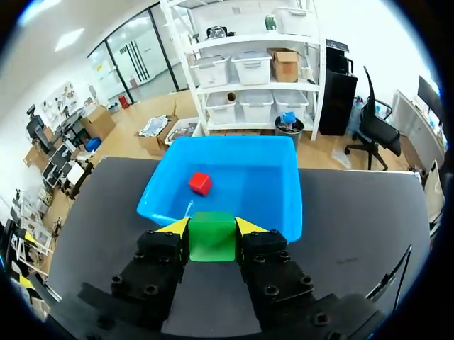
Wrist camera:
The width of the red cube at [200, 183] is 3.8 cm.
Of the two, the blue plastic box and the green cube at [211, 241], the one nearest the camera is the green cube.
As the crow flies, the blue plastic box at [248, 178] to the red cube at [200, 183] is 8.9 cm.
